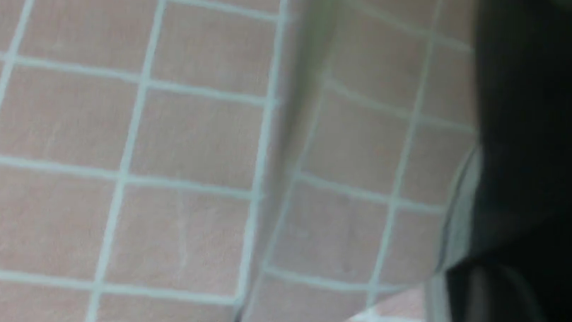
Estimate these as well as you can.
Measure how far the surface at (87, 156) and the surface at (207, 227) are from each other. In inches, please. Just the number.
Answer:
2.0
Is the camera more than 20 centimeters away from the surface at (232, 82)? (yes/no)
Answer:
yes
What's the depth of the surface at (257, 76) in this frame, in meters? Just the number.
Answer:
0.257
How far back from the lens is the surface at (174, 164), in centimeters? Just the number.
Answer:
24.1
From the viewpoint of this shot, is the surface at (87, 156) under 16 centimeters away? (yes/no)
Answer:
no
